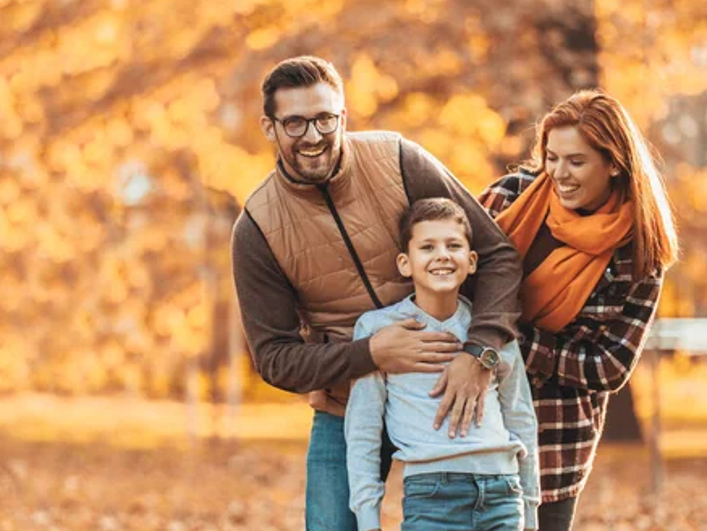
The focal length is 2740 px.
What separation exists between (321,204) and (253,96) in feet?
48.8

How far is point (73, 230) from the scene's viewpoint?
24997 millimetres

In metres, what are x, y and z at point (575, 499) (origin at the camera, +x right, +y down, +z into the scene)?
(0.63, 0.67, 7.84)

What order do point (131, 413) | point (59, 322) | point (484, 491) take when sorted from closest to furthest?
point (484, 491) < point (59, 322) < point (131, 413)

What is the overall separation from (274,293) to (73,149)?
1751 centimetres

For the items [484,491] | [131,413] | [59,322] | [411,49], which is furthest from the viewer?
[131,413]

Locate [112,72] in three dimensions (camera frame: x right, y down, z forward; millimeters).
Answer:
(-2112, -1694, 24072)

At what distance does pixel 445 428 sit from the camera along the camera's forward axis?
269 inches

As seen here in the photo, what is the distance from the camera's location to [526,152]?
2073cm

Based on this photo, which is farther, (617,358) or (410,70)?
(410,70)

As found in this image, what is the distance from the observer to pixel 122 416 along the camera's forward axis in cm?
3320

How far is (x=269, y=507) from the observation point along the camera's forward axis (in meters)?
19.0

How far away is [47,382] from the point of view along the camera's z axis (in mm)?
36438

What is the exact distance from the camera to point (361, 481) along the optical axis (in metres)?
6.87

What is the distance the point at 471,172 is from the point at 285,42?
1820 millimetres

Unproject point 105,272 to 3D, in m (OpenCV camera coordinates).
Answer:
(-2.34, 0.07, 25.93)

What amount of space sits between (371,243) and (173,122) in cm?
1801

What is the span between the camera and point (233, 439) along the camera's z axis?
25172 mm

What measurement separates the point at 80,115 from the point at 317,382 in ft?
53.0

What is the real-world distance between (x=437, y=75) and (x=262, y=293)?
1404 cm

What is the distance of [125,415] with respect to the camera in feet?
110

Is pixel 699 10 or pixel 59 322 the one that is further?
pixel 59 322

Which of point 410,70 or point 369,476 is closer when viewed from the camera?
point 369,476
